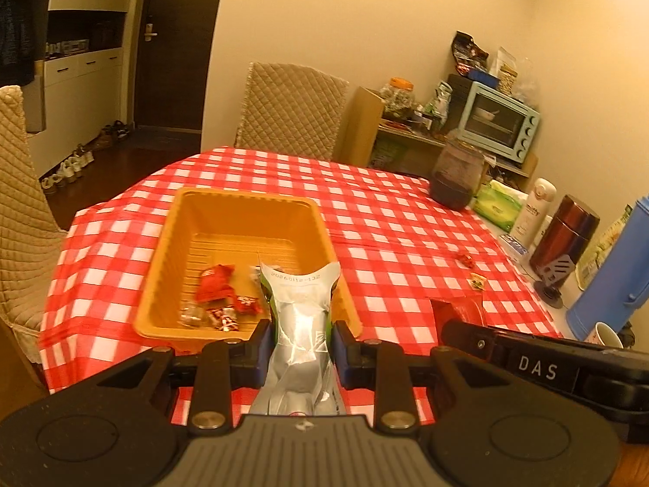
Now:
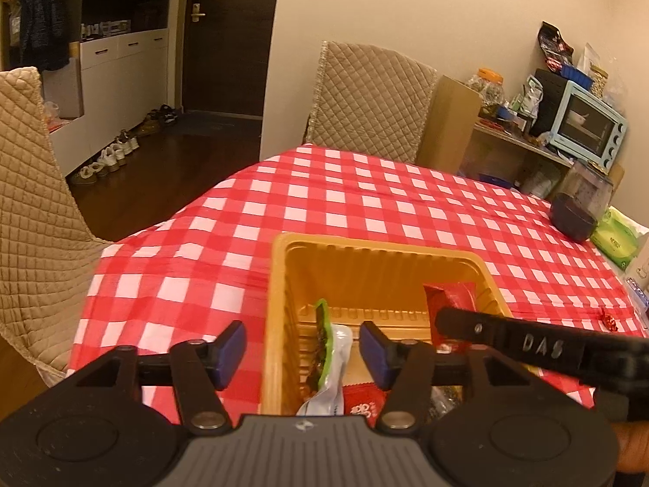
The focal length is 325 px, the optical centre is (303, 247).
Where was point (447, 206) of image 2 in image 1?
[322, 182]
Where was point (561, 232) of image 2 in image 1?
[438, 202]
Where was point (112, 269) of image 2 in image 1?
[82, 221]
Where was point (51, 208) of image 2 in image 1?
[27, 202]
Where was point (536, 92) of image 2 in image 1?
[445, 94]
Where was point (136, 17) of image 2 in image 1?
[94, 37]
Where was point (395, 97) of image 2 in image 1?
[312, 107]
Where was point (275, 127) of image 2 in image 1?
[212, 138]
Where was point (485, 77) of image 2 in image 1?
[396, 84]
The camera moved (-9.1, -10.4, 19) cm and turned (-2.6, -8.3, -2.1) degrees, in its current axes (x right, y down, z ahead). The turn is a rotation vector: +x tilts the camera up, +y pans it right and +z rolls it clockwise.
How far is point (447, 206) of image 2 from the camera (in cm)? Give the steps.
Match in image 1: (322, 182)
Lens distortion: too large to triangulate
Estimated depth ≈ 50.6 cm
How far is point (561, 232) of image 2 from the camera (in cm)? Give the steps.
Match in image 1: (438, 202)
Lens distortion: too large to triangulate
Estimated depth ≈ 53.4 cm
